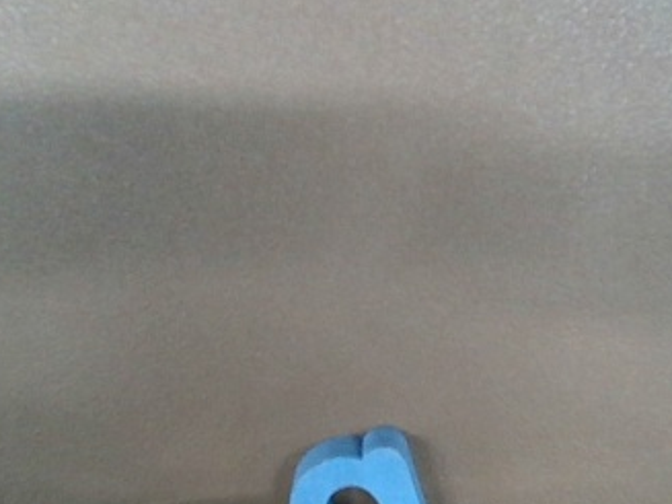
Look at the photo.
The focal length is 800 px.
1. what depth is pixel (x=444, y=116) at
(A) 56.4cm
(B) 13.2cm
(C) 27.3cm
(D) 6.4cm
(B) 13.2cm
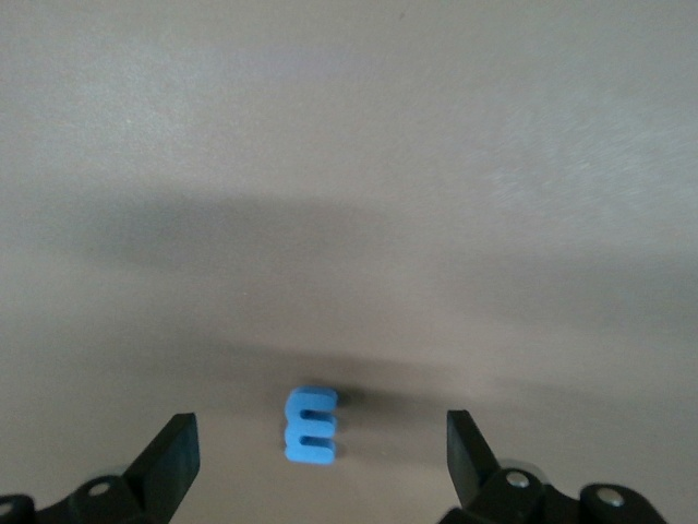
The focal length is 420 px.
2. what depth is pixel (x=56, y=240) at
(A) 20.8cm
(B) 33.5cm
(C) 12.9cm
(A) 20.8cm
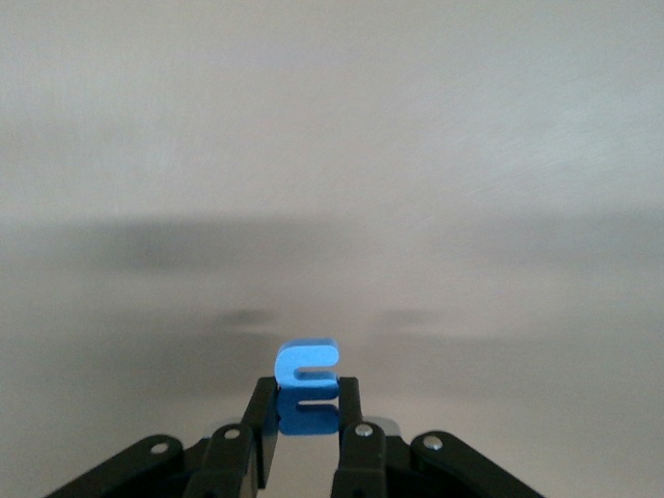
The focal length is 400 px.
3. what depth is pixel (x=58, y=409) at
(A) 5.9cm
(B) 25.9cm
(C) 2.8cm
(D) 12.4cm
(B) 25.9cm
